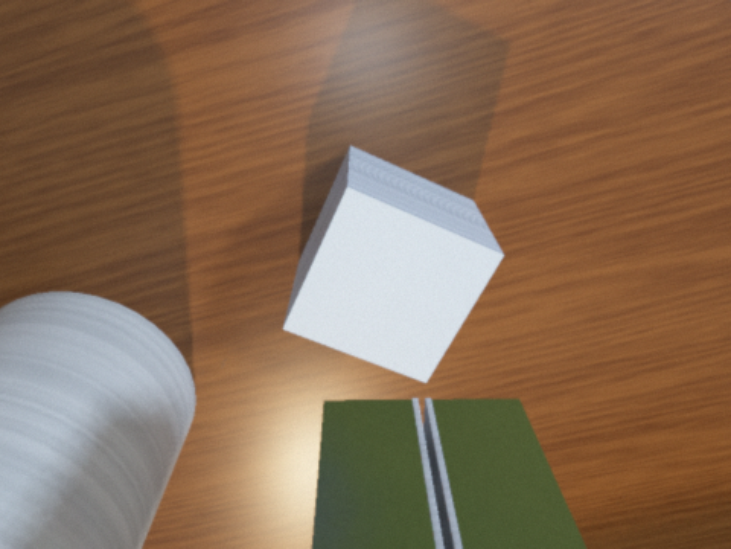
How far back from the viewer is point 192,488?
23.4 centimetres

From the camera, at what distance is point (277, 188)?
0.179m

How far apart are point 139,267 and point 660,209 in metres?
0.172

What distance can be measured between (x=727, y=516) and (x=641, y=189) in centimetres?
15.9

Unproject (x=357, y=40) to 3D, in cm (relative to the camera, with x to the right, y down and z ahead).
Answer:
(-0.2, -6.6, 16.0)

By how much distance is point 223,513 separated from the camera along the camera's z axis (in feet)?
0.788

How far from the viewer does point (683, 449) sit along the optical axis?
0.227 m

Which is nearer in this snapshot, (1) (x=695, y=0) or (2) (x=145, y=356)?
(1) (x=695, y=0)

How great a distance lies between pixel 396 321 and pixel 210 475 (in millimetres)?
128

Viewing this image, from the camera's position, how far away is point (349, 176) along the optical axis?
0.470 ft

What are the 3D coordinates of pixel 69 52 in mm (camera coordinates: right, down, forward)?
(-84, -63, 161)

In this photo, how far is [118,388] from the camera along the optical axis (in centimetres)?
16.8

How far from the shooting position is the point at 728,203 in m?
0.182

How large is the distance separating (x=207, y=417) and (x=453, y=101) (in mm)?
145

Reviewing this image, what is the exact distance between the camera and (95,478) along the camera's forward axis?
0.474 ft

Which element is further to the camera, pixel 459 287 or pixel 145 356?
pixel 145 356
